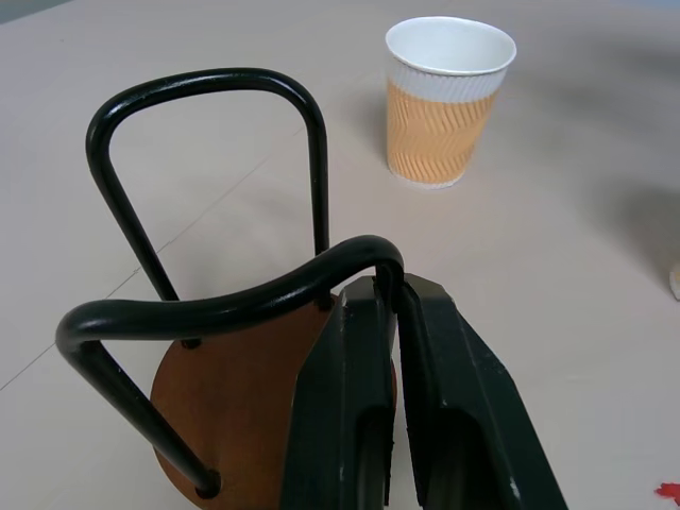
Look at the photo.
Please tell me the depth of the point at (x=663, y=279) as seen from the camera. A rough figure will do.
0.24 meters.
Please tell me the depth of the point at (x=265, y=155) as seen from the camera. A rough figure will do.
0.31 meters.
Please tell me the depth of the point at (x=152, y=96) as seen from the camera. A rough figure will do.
0.10 meters.
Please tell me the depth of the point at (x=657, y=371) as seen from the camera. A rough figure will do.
0.20 meters.
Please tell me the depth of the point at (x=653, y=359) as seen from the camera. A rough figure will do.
0.20 meters.
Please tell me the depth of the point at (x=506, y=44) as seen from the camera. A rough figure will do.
0.23 meters.
